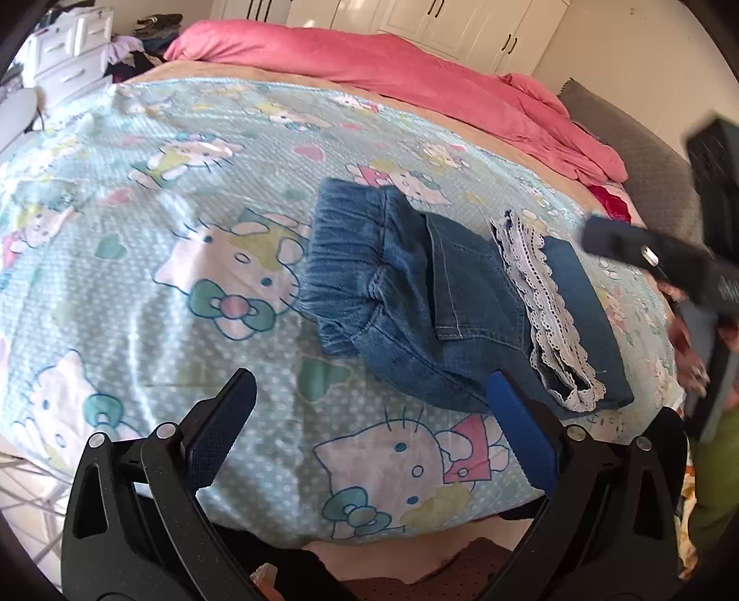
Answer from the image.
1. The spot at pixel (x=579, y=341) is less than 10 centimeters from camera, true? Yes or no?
no
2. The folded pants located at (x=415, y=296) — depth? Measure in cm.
about 13.6 centimeters
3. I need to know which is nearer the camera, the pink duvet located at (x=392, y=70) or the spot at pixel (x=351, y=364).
the spot at pixel (x=351, y=364)
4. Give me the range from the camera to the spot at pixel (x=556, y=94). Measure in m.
about 1.458 meters
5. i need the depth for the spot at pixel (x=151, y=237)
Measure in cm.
about 15.3 centimeters
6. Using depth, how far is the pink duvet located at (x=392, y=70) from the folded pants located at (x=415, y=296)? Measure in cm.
about 71.7 centimeters
